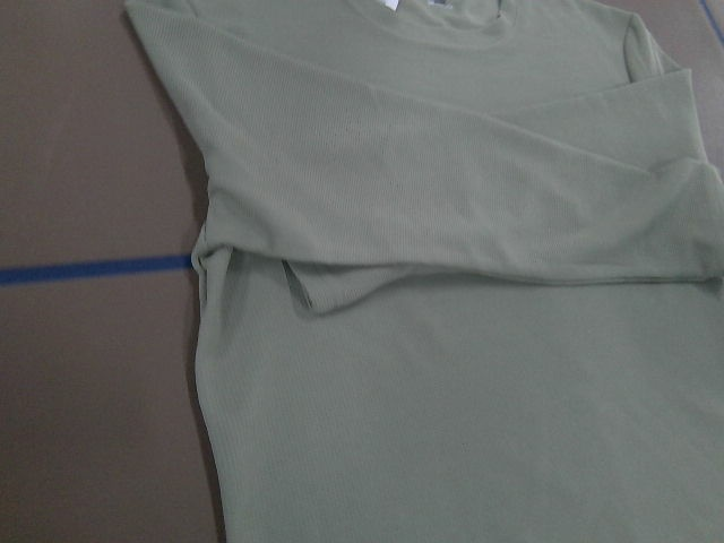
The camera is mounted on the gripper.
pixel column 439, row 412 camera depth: 33.6 centimetres.
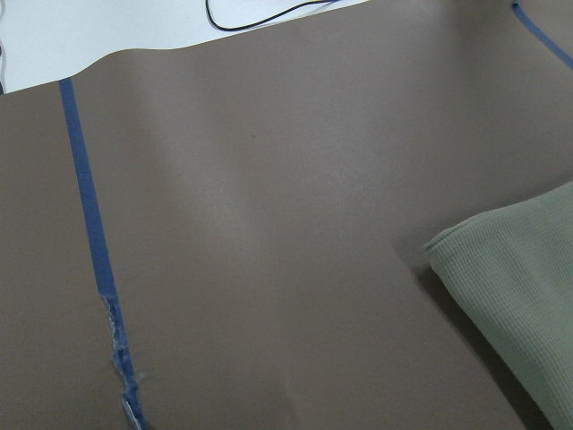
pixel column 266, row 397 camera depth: 21.7 centimetres.
